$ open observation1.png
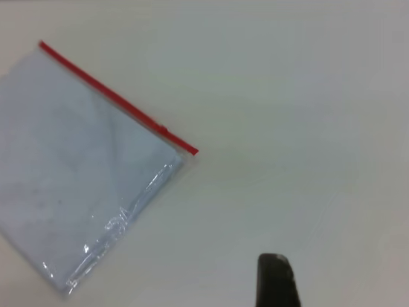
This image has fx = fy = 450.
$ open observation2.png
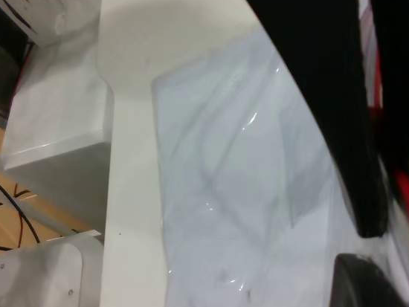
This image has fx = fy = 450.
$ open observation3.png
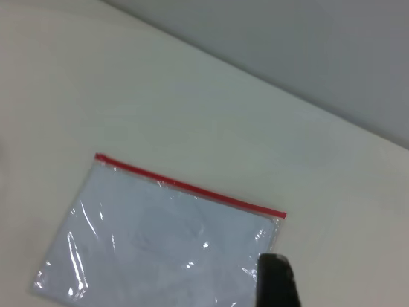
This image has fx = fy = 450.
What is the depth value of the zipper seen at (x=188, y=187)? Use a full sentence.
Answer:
The depth at the zipper seen at (x=188, y=187) is 71.4 cm.
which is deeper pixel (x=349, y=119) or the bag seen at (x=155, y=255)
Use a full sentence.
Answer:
As for pixel (x=349, y=119) and the bag seen at (x=155, y=255), the farther away is pixel (x=349, y=119).
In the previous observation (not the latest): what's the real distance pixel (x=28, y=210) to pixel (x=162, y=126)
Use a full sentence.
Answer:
Pixel (x=28, y=210) and pixel (x=162, y=126) sit about 95.0 cm from each other.
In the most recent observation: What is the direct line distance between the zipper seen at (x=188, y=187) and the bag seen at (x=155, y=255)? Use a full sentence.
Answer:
The distance separating the zipper seen at (x=188, y=187) and the bag seen at (x=155, y=255) is roughly 11.8 cm.
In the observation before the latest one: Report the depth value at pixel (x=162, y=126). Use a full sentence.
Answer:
Seen from the camera, pixel (x=162, y=126) lies at a depth of 39.2 cm.
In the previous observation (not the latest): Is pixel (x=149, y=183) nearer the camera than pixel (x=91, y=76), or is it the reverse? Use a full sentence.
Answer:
Of pixel (x=149, y=183) and pixel (x=91, y=76), the shallower in depth is pixel (x=149, y=183).
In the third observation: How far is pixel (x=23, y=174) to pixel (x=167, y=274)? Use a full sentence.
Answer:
Pixel (x=23, y=174) and pixel (x=167, y=274) are 28.4 cm apart.
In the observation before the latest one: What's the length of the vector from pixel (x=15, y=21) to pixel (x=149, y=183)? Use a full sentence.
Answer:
The straight-line distance between pixel (x=15, y=21) and pixel (x=149, y=183) is 105.9 cm.
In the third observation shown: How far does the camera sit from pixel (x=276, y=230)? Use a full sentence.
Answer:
The distance from the camera to pixel (x=276, y=230) is 68.2 cm.
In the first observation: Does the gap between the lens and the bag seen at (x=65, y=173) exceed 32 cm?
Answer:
yep
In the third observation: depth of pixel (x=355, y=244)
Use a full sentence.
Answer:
From the lens, pixel (x=355, y=244) is about 67.1 cm away.
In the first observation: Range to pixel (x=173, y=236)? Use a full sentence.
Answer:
The camera sees pixel (x=173, y=236) at a depth of 52.7 cm.
